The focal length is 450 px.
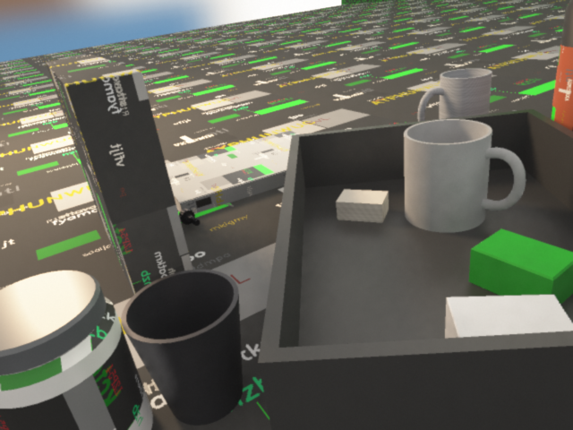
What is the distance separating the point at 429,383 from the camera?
23.3cm

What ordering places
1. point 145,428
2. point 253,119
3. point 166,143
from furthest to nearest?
1. point 253,119
2. point 166,143
3. point 145,428

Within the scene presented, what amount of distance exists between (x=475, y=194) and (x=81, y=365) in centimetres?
37.5

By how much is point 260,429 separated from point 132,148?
22.7 cm

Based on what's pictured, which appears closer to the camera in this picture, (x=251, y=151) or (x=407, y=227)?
(x=407, y=227)

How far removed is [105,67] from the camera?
39.6 cm

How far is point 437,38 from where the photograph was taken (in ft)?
5.871

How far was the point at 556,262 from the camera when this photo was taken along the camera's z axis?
0.337 metres

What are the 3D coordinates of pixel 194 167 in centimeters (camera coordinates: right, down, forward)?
(-13.9, -7.1, 68.7)

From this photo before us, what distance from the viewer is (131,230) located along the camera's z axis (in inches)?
14.95

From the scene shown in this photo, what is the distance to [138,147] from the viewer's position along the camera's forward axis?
36.0 centimetres

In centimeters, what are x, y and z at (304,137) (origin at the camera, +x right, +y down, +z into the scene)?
(2.3, -9.9, 57.9)

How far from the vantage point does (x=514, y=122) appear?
21.91 inches

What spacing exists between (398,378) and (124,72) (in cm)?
29.0

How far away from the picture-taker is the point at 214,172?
65.8 cm

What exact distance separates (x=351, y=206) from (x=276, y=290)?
9.33 inches

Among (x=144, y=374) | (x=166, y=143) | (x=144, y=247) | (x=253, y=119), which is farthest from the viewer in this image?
(x=253, y=119)

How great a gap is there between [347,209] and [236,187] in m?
0.169

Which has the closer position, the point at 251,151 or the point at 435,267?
the point at 435,267

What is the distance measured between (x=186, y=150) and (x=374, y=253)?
0.515 metres

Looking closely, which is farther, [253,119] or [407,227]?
[253,119]

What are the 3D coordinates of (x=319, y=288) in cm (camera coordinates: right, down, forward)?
(2.9, 6.6, 40.4)

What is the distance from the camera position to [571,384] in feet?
0.748
